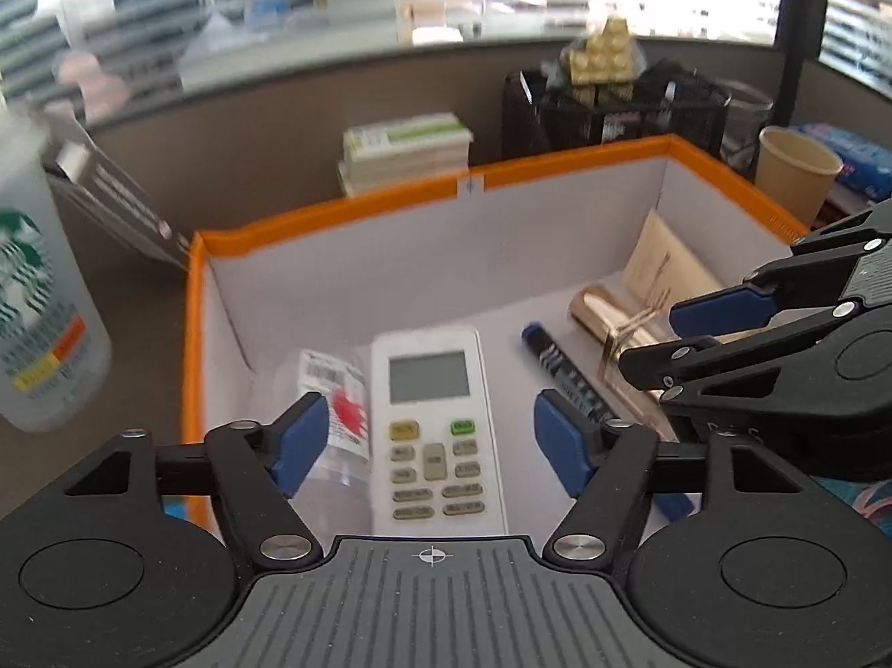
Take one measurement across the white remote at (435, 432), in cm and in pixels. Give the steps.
True size ~ 5.4 cm
Edge pixels: (370, 437), (493, 428)
Size in pixels = sqrt((493 - 370)**2 + (437 - 428)**2) = 123 px
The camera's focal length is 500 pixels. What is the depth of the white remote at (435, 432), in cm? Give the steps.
Depth = focal length * true size / size in pixels = 500 * 5.4 / 123 = 22.0 cm
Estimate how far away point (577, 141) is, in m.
0.347
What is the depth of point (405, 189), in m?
0.245
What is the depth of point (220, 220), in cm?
39.7
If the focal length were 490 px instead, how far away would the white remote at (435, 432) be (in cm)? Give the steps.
Depth = focal length * true size / size in pixels = 490 * 5.4 / 123 = 21.5 cm
